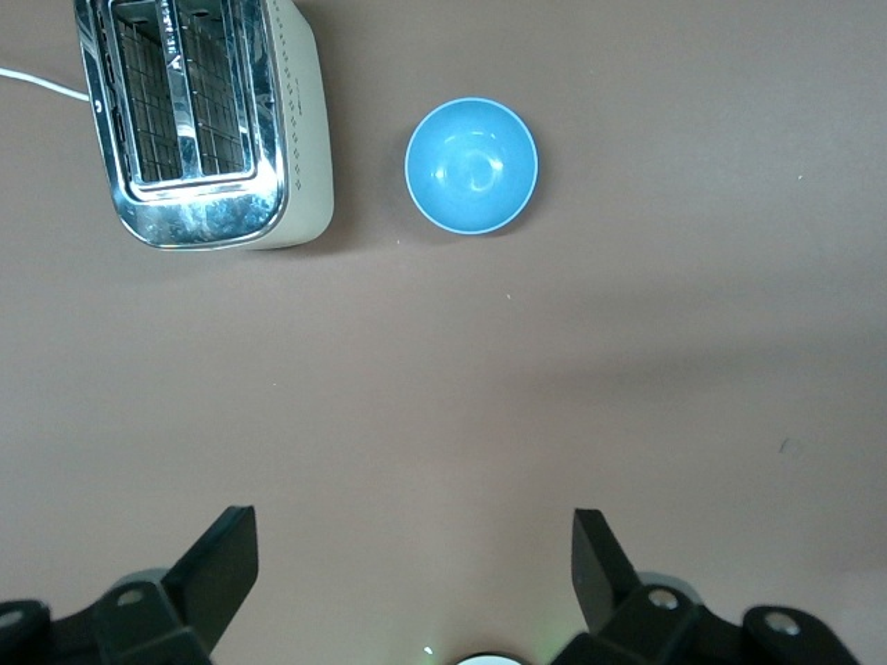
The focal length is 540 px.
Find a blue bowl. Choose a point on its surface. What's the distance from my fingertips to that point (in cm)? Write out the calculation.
Where the fingertips would meet: at (414, 541), depth ≈ 16.4 cm
Blue bowl: at (473, 160), depth ≈ 57.6 cm
Forward = object depth − fingertip depth = 57.6 − 16.4 = 41.2 cm
Right of the fingertips ≈ 3.8 cm
Down from the fingertips ≈ -25.4 cm
Distance = √(forward² + right² + down²) = √(41.2² + 3.8² + (-25.4)²) = 48.5 cm
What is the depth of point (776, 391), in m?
0.615
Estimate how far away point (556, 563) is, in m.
0.660
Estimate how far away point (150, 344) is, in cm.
63.7
